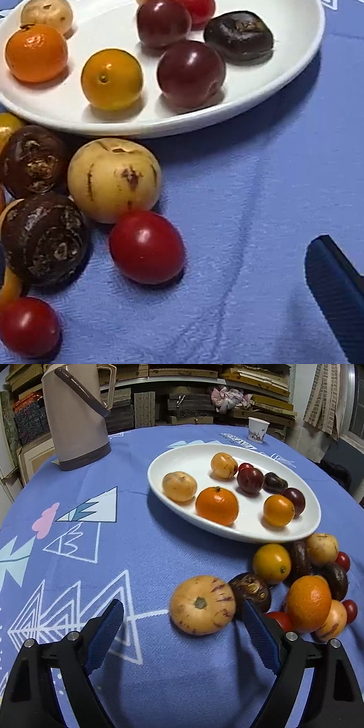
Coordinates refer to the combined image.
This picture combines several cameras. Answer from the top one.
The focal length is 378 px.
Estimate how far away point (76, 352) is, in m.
0.142
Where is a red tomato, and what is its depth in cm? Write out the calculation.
Location: (146, 247)
Opposite edges: (125, 215), (170, 282)
Span in pixels = sqrt((170 - 125)^2 + (282 - 215)^2) = 81 px
Real span ≈ 3.4 cm
Distance from the camera = focal length * real span / span in pixels = 378 * 3.4 / 81 = 15.9 cm
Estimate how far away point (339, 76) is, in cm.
23.4
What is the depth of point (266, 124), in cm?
21.6
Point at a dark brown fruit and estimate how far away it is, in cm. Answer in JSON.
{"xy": [45, 239], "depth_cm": 15.0}
